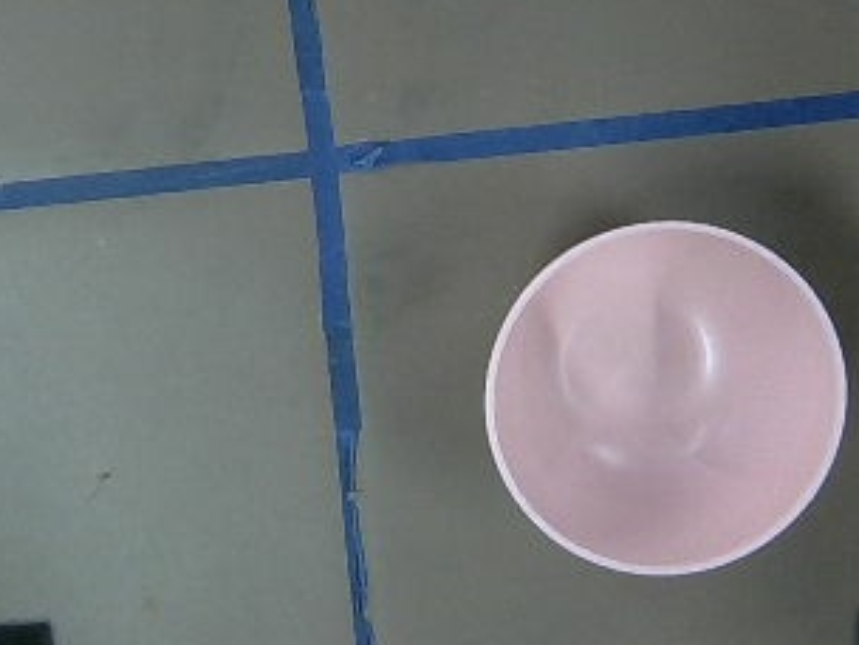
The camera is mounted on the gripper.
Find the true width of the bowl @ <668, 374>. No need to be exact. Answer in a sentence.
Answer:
The real-world width of the bowl @ <668, 374> is close to 5 in.
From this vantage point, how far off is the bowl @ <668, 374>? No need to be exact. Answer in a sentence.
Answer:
The photo places the bowl @ <668, 374> at a depth of 19 in.
